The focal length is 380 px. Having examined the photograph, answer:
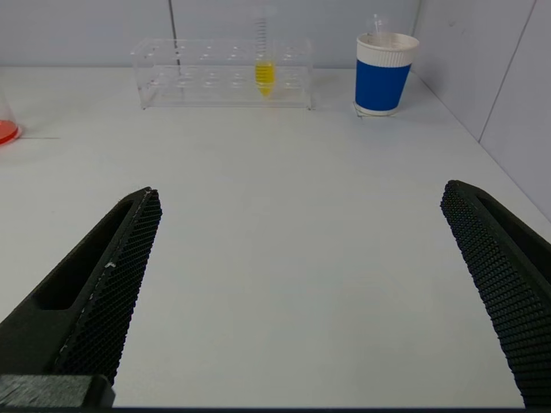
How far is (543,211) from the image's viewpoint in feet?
1.125

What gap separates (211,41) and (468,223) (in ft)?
2.016

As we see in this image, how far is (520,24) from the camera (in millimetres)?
374

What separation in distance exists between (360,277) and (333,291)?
0.025 metres

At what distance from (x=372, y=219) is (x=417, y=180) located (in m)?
0.086

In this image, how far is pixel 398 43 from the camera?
492mm

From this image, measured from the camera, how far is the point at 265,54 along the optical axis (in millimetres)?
632

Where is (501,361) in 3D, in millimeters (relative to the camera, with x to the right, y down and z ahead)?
(139, 95, 227)

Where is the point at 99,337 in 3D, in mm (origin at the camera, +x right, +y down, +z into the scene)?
(-38, 29, 81)

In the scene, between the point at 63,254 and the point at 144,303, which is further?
the point at 63,254

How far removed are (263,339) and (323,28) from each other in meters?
0.557

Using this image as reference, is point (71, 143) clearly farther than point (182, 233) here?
Yes

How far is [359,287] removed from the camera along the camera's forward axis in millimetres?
272

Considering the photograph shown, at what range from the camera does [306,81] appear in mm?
541

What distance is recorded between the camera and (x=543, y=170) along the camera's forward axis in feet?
1.127

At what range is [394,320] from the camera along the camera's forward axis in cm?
24.9

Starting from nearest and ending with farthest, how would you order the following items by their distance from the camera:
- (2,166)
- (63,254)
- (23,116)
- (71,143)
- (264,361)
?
(264,361) → (63,254) → (2,166) → (71,143) → (23,116)

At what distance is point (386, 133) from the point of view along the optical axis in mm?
467

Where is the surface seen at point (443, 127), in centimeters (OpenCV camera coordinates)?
(21.7, -10.2, 48.4)

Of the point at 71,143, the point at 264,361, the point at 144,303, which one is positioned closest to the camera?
the point at 264,361

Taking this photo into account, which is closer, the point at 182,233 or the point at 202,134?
the point at 182,233

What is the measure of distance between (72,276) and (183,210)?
255 millimetres

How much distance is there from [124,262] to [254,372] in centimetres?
15.2
